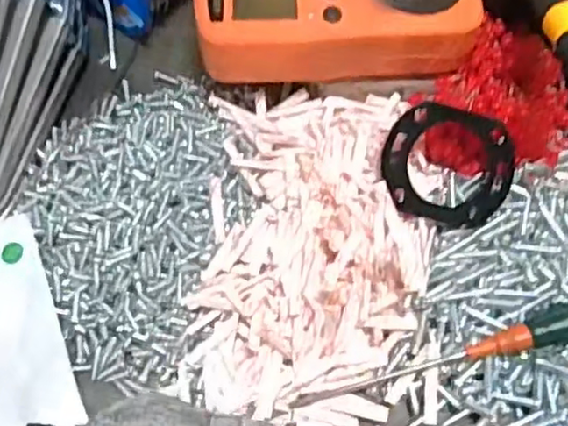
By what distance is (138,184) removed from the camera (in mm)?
306

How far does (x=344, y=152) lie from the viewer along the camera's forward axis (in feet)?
0.980

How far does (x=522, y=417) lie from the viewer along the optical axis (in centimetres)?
27.8

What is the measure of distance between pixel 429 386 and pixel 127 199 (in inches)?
6.17

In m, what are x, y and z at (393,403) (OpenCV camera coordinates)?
(0.045, 0.079, 0.274)

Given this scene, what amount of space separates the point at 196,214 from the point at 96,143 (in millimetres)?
61

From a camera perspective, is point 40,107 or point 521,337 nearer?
point 521,337

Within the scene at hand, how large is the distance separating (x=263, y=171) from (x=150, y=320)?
0.084m

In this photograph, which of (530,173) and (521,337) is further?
(530,173)

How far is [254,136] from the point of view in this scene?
314mm

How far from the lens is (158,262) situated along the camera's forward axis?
289 millimetres

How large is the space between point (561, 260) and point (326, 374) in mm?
113

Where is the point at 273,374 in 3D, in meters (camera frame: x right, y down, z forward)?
(-0.005, 0.068, 0.279)

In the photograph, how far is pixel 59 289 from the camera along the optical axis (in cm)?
28.5

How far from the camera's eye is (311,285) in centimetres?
28.1

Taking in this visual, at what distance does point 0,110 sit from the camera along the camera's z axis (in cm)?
28.4

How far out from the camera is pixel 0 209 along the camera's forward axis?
0.996 ft

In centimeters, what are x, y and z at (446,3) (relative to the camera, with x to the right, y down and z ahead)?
(7.3, -9.4, 29.4)

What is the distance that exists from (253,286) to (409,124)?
0.096 m

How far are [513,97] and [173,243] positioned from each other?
0.537 ft

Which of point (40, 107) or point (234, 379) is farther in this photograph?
point (40, 107)
